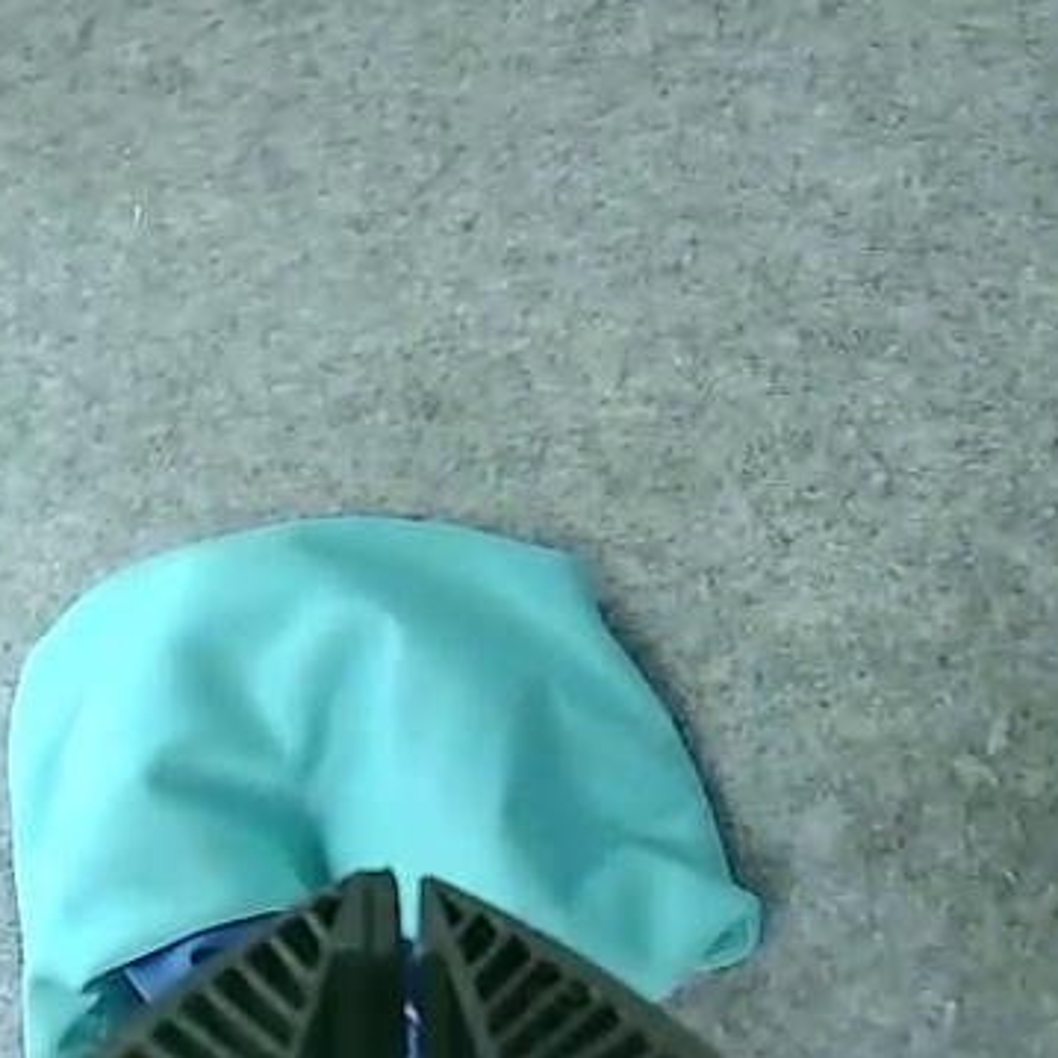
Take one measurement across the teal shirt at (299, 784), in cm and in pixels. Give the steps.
True span ≈ 15.9 cm
Edge pixels: (14, 824), (677, 732)
Apparent span = √((677 - 14)² + (824 - 732)²) = 669 px
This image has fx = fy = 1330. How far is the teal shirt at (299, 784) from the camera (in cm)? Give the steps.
Depth = focal length × true span / apparent span = 1330 × 15.9 / 669 = 31.6 cm
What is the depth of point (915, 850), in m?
0.32
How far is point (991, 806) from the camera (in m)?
0.32
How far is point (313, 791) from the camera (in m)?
0.30
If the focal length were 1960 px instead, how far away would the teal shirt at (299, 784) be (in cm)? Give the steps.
Depth = focal length × true span / apparent span = 1960 × 15.9 / 669 = 46.6 cm
